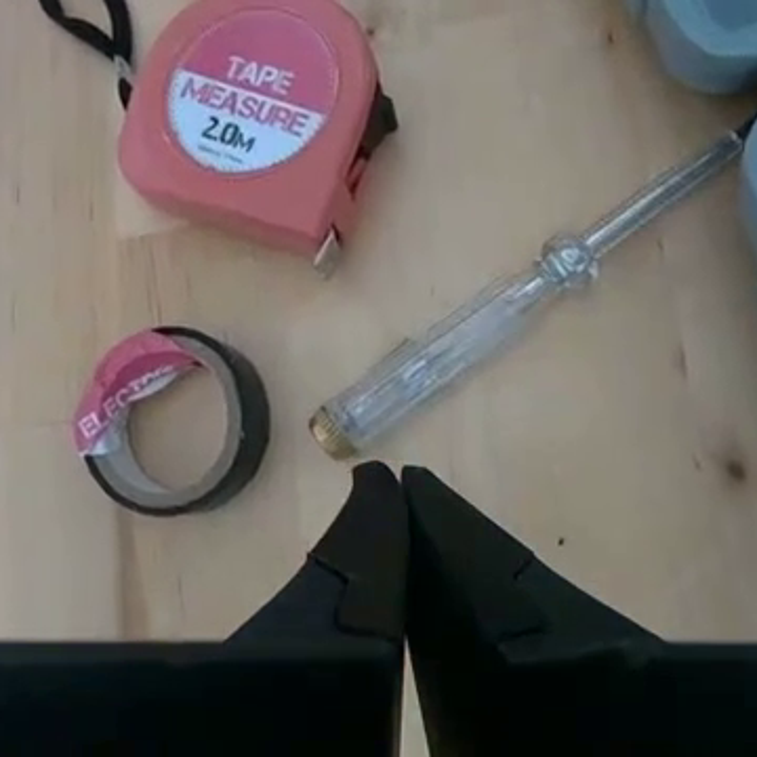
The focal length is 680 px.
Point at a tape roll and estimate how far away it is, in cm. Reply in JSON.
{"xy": [169, 350], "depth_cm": 15.7}
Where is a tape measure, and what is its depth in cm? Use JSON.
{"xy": [259, 112], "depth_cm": 15.3}
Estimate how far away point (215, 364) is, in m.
0.154
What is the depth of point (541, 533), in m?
0.146
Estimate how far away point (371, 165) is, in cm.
16.7
